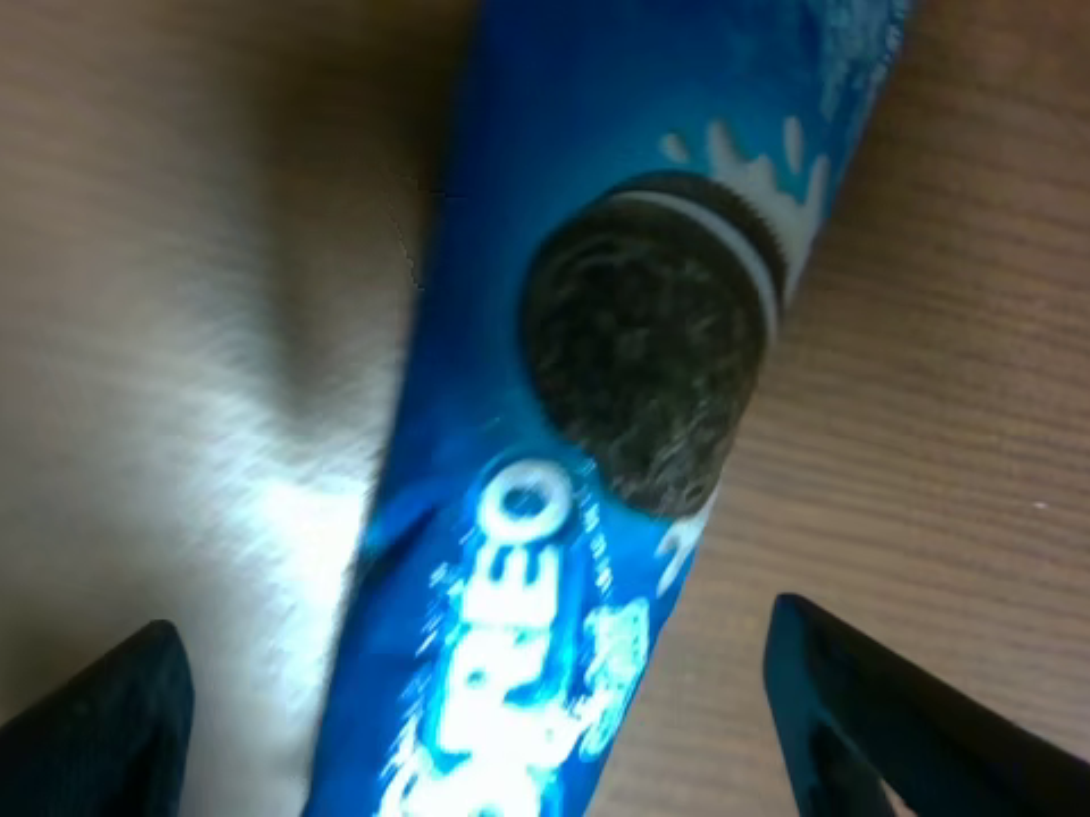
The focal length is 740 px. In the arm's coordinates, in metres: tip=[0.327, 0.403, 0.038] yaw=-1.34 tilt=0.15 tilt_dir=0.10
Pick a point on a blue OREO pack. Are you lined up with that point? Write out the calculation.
Blue OREO pack: pixel (661, 114)
Going straight down, the gripper lands at: (458, 595)
Error right in the image ≈ 0.024 m
Error up in the image ≈ 0.069 m
Image right, in the arm's axes = (cos(yaw), sin(yaw)) = (cos(-1.34), sin(-1.34)) = (0.229, -0.973)
Image up, in the arm's axes = (-sin(yaw), cos(yaw)) = (0.973, 0.229)
Move = error right × image right + error up × image up = 0.024 × (0.229, -0.973) + 0.069 × (0.973, 0.229) = (0.073, -0.008) m
New position = tip + move = (0.327, 0.403) + (0.073, -0.008) = (0.400, 0.395) m
Length of the move = √(0.073² + (-0.008)²) = 0.073 m
Lined up (within 0.02 m)? 0.073 ≥ 0.02, so no
